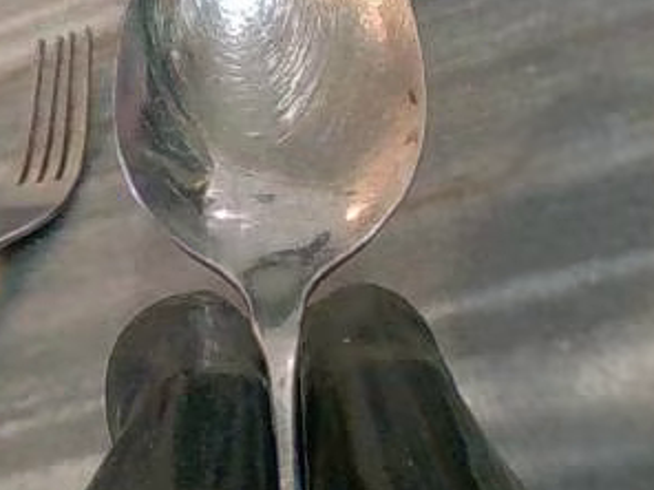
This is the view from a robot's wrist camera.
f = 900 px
Seen from the camera, the metal spoon at pixel (x=270, y=71) lies at a depth of 11.4cm.
Seen from the camera, point (x=332, y=327) lies at a depth of 9.5cm.
Seen from the camera, point (x=135, y=398) lies at a depth of 8.3cm.
Seen from the camera, point (x=222, y=69) lies at a depth of 11.4cm.
